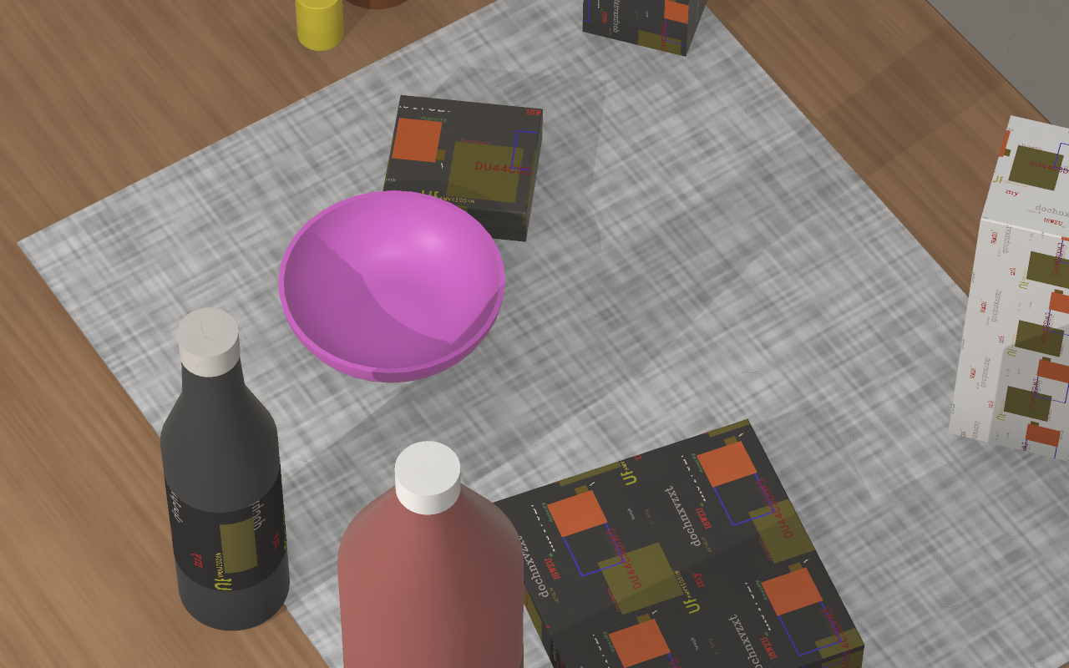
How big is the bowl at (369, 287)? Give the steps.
Actual size ≈ 12.6 cm
Endpoints: (279, 294), (505, 279)
Size in pixels = sqrt((505 - 279)^2 + (294 - 279)^2) = 226 px
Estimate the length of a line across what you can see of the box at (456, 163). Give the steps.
Actual size ≈ 8.4 cm
Endpoints: (390, 153), (535, 176)
Size in pixels = sqrt((535 - 390)^2 + (176 - 153)^2) = 147 px
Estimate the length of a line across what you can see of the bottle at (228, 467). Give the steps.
Actual size ≈ 5.9 cm
Endpoints: (164, 475), (280, 462)
Size in pixels = sqrt((280 - 164)^2 + (475 - 462)^2) = 117 px
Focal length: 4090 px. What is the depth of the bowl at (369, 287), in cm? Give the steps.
Depth = focal length * actual size / size in pixels = 4090 * 12.6 / 226 = 228.0 cm
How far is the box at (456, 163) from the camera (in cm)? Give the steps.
Depth = focal length * actual size / size in pixels = 4090 * 8.4 / 147 = 233.7 cm
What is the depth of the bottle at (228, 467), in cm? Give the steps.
Depth = focal length * actual size / size in pixels = 4090 * 5.9 / 117 = 206.2 cm
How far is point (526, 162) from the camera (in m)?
2.330
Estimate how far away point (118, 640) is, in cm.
217.8
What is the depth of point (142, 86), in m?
2.400
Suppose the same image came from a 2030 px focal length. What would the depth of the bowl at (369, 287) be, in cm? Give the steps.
Depth = focal length * actual size / size in pixels = 2030 * 12.6 / 226 = 113.2 cm
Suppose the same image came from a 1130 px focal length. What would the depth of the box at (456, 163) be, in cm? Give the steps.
Depth = focal length * actual size / size in pixels = 1130 * 8.4 / 147 = 64.6 cm
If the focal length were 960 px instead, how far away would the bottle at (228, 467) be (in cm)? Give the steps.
Depth = focal length * actual size / size in pixels = 960 * 5.9 / 117 = 48.4 cm
